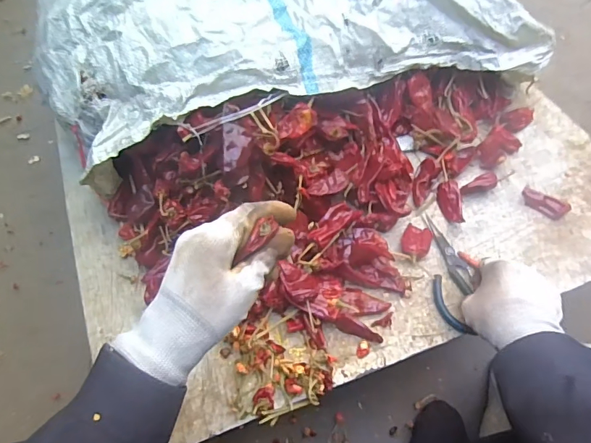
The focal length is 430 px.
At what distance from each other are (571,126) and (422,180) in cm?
26.6

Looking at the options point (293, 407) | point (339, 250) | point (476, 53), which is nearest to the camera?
point (293, 407)

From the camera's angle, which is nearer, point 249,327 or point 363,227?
point 249,327

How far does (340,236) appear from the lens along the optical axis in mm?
571

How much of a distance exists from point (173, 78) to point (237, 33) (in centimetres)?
9.5

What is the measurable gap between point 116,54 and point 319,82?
9.79 inches

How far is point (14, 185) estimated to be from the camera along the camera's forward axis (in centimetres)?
97.9

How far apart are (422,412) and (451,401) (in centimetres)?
6.9

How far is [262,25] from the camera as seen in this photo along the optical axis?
0.53m

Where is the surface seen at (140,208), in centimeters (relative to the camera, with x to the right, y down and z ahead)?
(-21.3, -1.8, 58.1)

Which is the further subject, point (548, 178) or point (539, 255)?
point (548, 178)

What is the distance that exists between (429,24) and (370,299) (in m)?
0.39

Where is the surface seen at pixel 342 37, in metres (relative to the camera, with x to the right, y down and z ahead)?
(0.058, -0.234, 0.558)

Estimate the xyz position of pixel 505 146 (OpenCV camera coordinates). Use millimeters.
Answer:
(311, -111, 667)

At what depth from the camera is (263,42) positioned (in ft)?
1.70

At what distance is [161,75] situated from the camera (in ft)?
1.68

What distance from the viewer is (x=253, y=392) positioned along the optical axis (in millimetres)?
495

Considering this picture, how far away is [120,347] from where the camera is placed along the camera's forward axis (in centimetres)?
30.5

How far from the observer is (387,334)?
53.9 centimetres

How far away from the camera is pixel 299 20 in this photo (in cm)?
55.0

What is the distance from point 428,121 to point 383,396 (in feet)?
1.60

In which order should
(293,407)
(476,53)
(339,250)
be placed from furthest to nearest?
1. (476,53)
2. (339,250)
3. (293,407)

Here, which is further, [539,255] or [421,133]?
[421,133]
